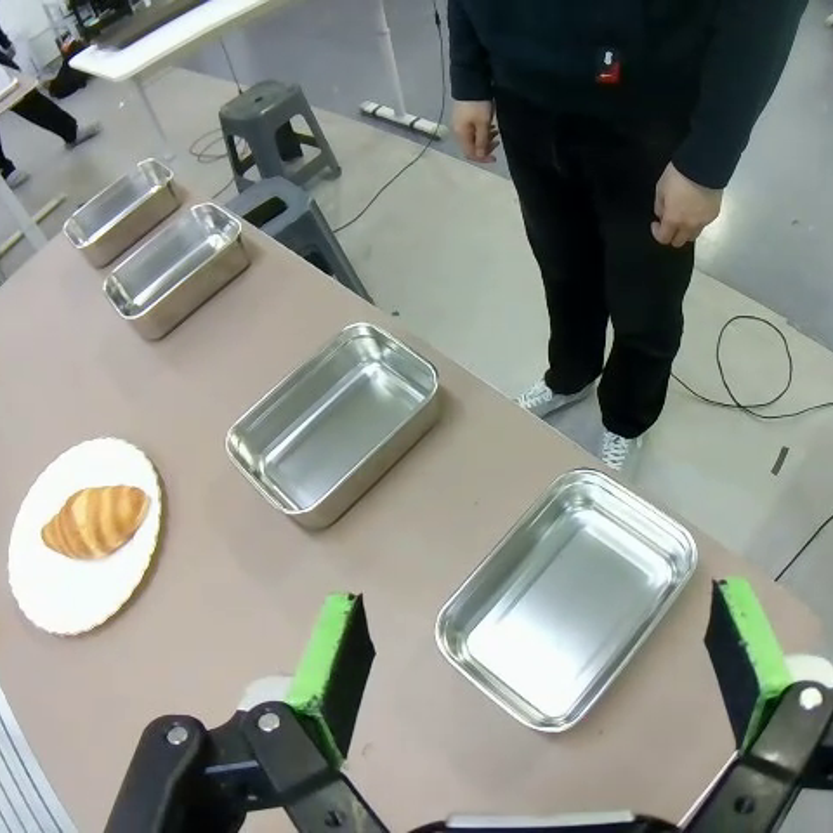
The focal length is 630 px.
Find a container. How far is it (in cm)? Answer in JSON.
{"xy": [321, 438], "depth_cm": 58.6}
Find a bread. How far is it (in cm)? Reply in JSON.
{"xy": [98, 519], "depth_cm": 51.2}
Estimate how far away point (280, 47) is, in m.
3.161
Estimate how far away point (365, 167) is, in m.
2.330
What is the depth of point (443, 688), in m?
0.459
